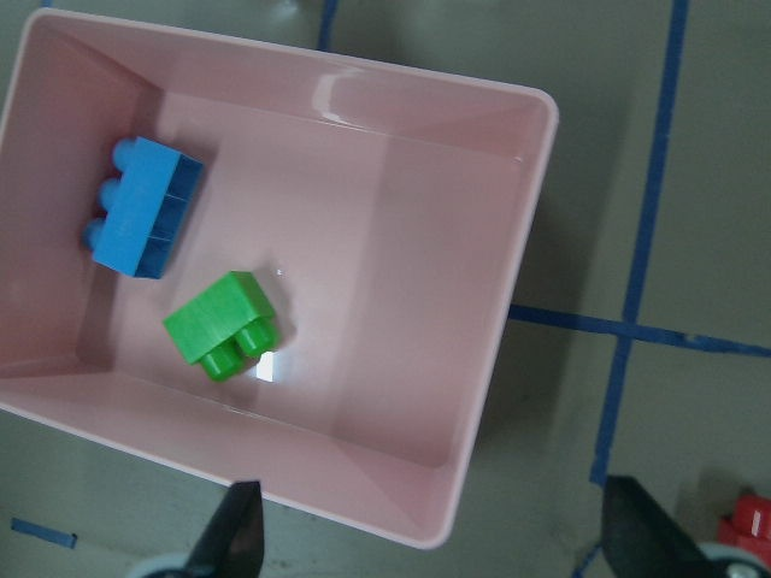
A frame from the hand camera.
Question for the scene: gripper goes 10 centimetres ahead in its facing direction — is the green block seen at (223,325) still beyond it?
Yep
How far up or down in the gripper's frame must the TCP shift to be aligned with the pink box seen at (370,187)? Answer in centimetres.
The up/down offset of the pink box seen at (370,187) from the tool axis, in the tool frame, is 11 centimetres up.
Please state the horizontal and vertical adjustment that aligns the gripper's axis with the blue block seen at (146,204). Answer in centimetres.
Move the gripper 18 centimetres left and 10 centimetres up.
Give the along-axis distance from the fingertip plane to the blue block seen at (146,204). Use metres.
Roughly 0.23 metres.
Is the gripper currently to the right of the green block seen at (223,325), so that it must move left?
Yep
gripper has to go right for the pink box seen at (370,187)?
Nope
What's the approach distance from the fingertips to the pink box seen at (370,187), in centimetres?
Roughly 24 centimetres.
